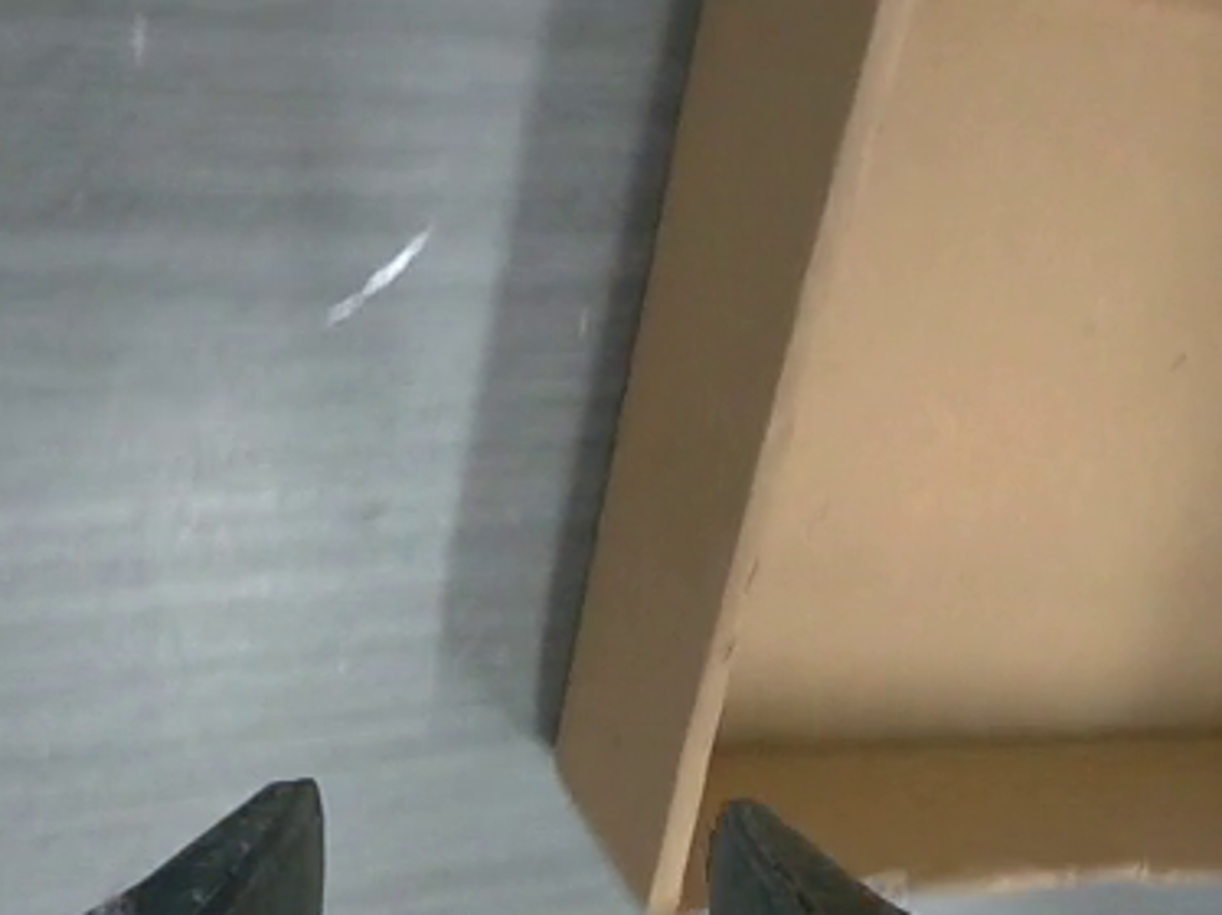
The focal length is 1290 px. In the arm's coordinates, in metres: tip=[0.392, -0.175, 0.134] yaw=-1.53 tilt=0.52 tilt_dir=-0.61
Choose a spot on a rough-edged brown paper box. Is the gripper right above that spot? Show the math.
Rough-edged brown paper box: pixel (1089, 485)
Where the gripper would land: (307, 473)
Offset right in the picture ≈ 0.189 m
Offset up in the picture ≈ -0.020 m
Picture right, in the arm's axes = (cos(yaw), sin(yaw)) = (cos(-1.53), sin(-1.53)) = (0.041, -0.999)
Picture up, in the arm's axes = (-sin(yaw), cos(yaw)) = (0.999, 0.041)
Move = offset right * picture right + offset up * picture up = 0.189 * (0.041, -0.999) + (-0.020) * (0.999, 0.041) = (-0.012, -0.190) m
New position = tip + move = (0.392, -0.175) + (-0.012, -0.190) = (0.380, -0.365) m
Length of the move = sqrt((-0.012)^2 + (-0.190)^2) = 0.190 m
Lined up (within 0.02 m)? 0.190 >= 0.02, so no
